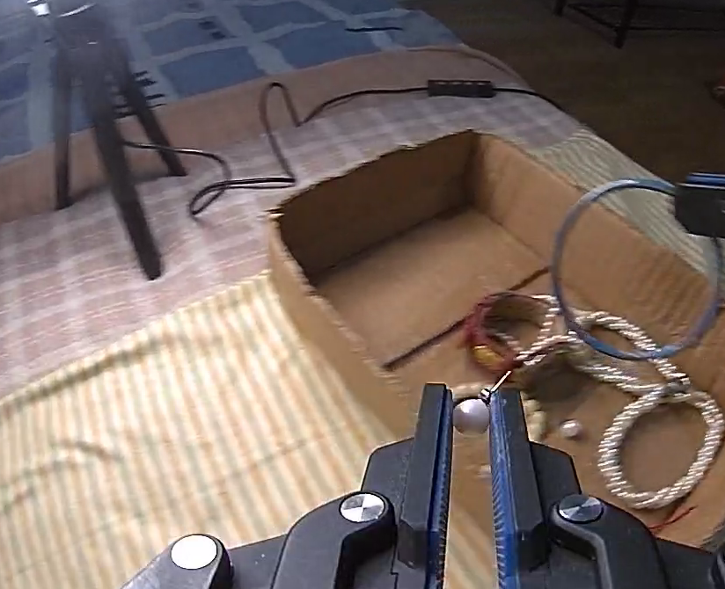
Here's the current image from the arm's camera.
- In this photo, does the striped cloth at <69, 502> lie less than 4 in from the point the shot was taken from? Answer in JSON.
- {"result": false}
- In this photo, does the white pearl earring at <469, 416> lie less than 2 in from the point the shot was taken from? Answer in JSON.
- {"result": false}
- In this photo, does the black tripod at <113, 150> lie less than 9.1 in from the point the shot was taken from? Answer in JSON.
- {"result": false}
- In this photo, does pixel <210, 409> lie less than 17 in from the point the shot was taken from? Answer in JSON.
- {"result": true}
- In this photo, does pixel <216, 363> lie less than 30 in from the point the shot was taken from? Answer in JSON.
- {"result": true}
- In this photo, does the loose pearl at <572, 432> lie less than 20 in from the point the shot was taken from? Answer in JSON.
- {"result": true}
